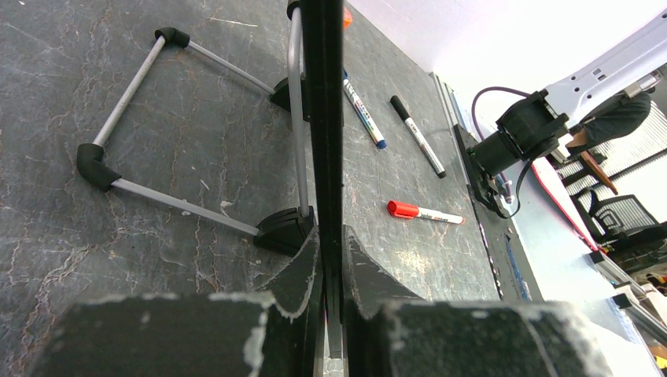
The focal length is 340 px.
Question: In this picture, how far from the camera is pixel [442, 279]? Answer in a sentence.
Answer: The camera depth at pixel [442, 279] is 334 millimeters.

Question: depth check: pixel [204, 30] vs pixel [79, 170], which is farther
Answer in a sentence.
Answer: In terms of distance to the camera, between pixel [204, 30] and pixel [79, 170] the larger belongs to pixel [204, 30].

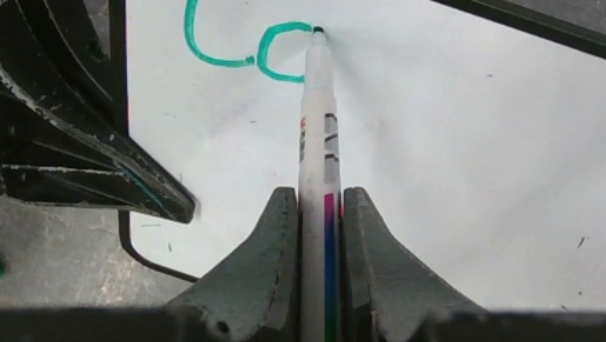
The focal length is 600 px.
Question: In this picture, how far from the camera is the marker located at [319, 122]? Answer in a sentence.
Answer: The camera depth at the marker located at [319, 122] is 147 millimeters.

Question: depth check: pixel [432, 293] vs pixel [278, 236], which is farther
Answer in a sentence.
Answer: In terms of distance to the camera, between pixel [432, 293] and pixel [278, 236] the larger belongs to pixel [278, 236].

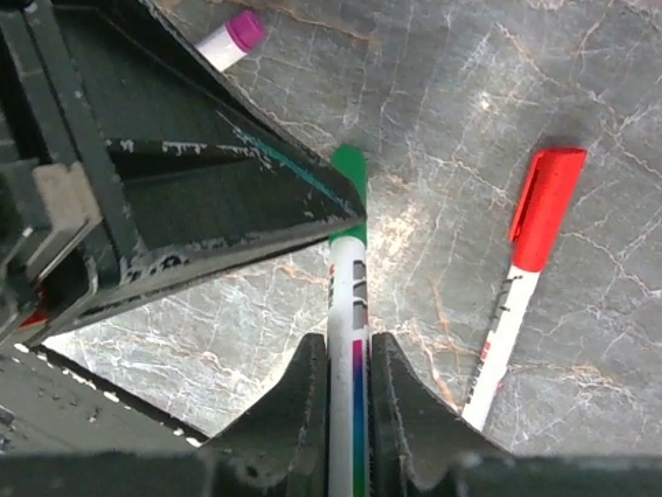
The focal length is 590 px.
Question: In this picture, how far from the camera is the green marker located at [342, 303]? Answer in a sentence.
Answer: The camera depth at the green marker located at [342, 303] is 145 millimeters.

Question: depth check: pixel [22, 10] vs pixel [66, 389], which is farther
Answer in a sentence.
Answer: In terms of distance to the camera, between pixel [22, 10] and pixel [66, 389] the larger belongs to pixel [66, 389].

